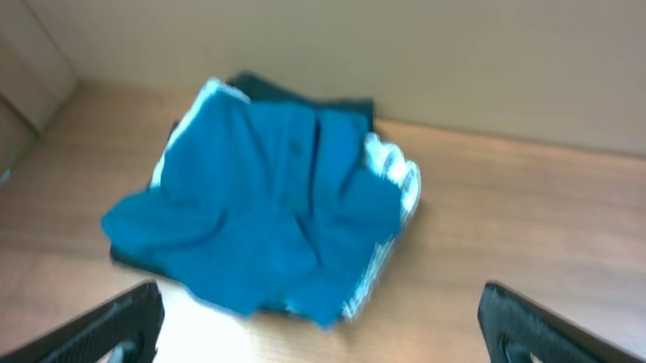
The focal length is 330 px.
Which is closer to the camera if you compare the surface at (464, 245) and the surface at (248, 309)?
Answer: The surface at (248, 309)
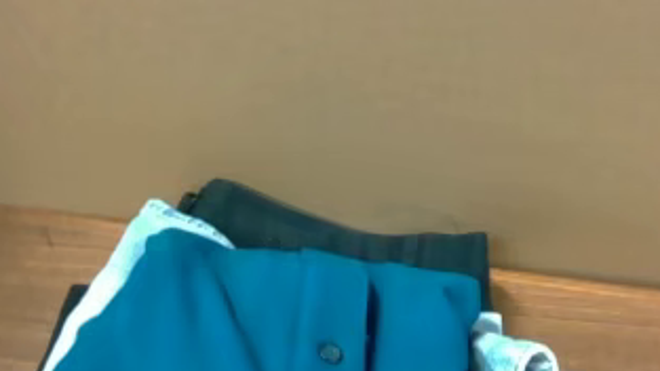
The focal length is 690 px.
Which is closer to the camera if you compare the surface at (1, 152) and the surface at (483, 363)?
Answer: The surface at (483, 363)
